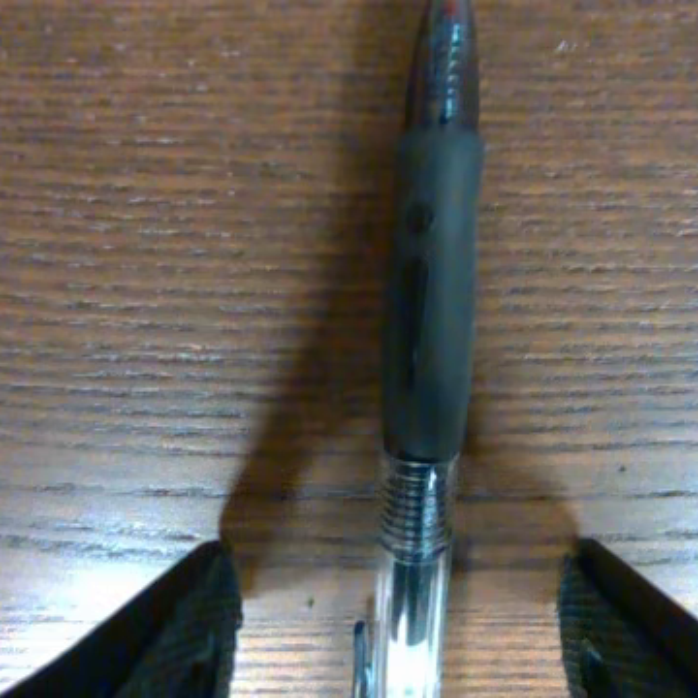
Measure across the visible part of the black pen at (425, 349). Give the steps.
Physical size ≈ 1.1 cm
Endpoints: (383, 346), (472, 354)
Apparent size = √((472 - 383)² + (354 - 346)²) = 89 px
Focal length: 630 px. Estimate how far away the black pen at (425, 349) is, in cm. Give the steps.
Distance from the camera = focal length × physical size / apparent size = 630 × 1.1 / 89 = 7.8 cm
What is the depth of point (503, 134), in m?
0.082
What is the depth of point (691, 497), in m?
0.094
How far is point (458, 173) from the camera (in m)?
0.075
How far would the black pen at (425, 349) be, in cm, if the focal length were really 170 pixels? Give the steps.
Distance from the camera = focal length × physical size / apparent size = 170 × 1.1 / 89 = 2.1 cm
